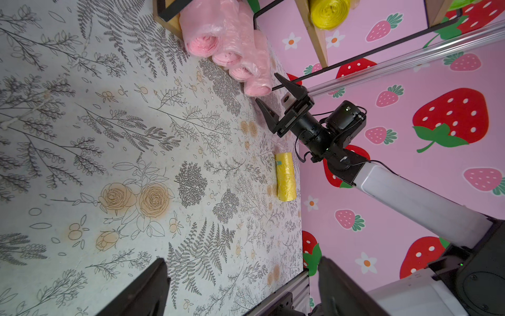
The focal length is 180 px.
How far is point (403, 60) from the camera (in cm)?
64.1
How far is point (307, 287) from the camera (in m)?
0.631
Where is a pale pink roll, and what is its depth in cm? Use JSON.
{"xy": [227, 56], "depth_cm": 30.4}
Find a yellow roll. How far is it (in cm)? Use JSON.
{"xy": [286, 181], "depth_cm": 50.1}
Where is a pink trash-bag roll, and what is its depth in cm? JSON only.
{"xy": [200, 19], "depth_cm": 23.3}
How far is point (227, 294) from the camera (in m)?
0.300
